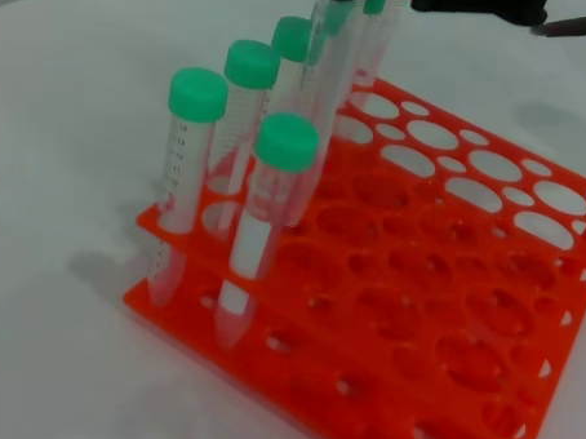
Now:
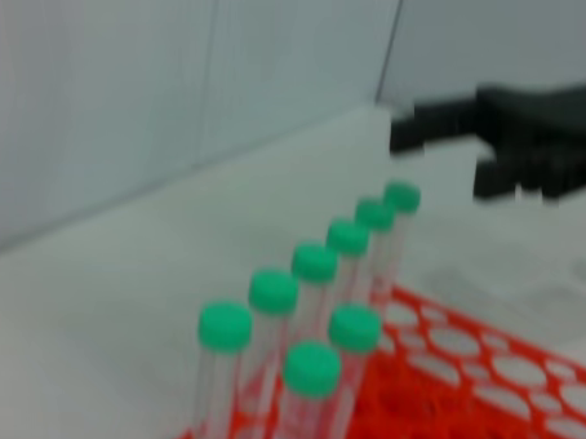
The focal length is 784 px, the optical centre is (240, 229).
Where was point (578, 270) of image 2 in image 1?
[565, 75]
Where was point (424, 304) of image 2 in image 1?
[405, 97]
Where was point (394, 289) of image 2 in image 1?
[376, 81]
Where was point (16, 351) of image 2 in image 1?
out of view
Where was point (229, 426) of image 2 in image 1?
[197, 201]
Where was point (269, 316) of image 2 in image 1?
[245, 89]
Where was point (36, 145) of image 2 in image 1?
out of view
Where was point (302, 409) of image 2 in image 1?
[275, 184]
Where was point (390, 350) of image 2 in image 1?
[367, 140]
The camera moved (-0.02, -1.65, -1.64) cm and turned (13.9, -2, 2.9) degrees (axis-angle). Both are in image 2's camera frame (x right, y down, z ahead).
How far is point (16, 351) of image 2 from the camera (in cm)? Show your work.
Match in image 1: out of view, so can't triangulate
Estimated depth ≈ 45.0 cm
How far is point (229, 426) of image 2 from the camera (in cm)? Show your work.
Match in image 1: (197, 201)
Lens distortion: small
With the camera's turn undone = (197, 201) rotated by (-13.9, 2, -2.9) degrees = (227, 395)
Shift in y = 395 − 426 = -31 px
Pixels from centre = 395 − 229 = 166 px
Depth = (focal length × move down − pixels from centre × move ahead) ÷ shift = (784 × (-1.65) − 166 × (-1.64)) ÷ (-31) = (-1293.6 − (-272.24)) ÷ (-31) = -1021.36 ÷ (-31) = 32.9 cm
